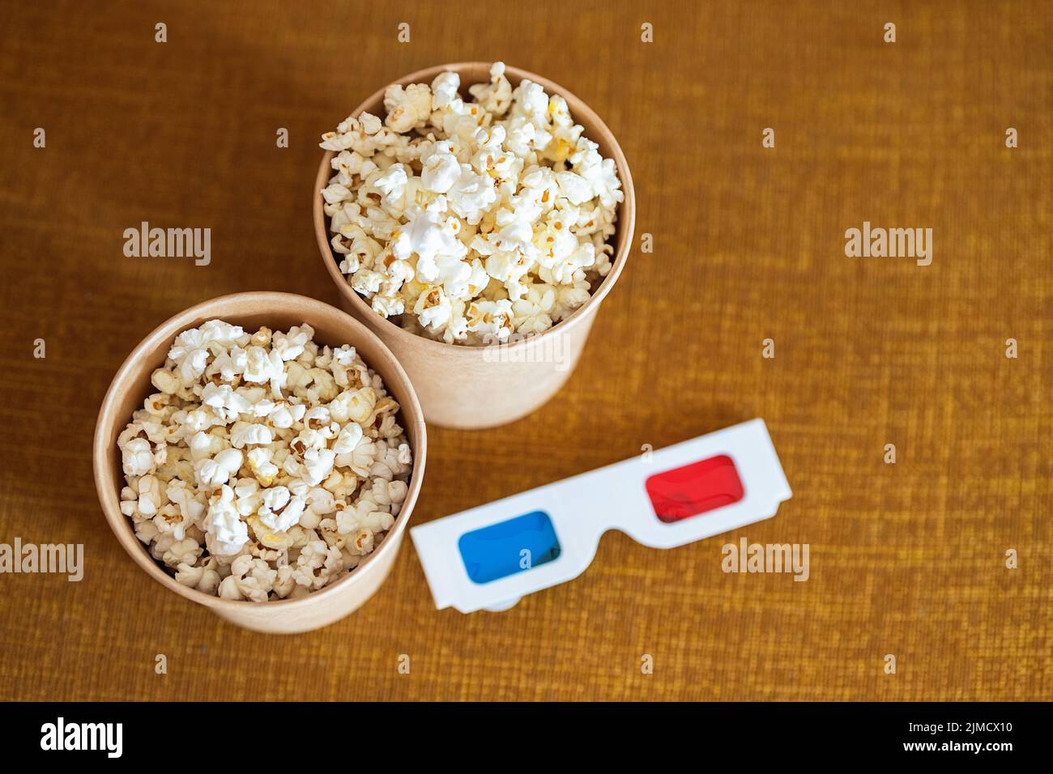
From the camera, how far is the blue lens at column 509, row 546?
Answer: 578 mm.
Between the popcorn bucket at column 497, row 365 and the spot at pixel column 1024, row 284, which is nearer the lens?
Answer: The popcorn bucket at column 497, row 365.
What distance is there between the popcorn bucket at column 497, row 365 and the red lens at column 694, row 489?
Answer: 103 mm.
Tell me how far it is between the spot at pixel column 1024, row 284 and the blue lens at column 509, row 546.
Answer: 232 mm.
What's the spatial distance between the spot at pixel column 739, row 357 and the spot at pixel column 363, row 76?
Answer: 187 mm.
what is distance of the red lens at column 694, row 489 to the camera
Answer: 589 mm.
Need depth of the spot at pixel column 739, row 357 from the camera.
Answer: 609 mm.
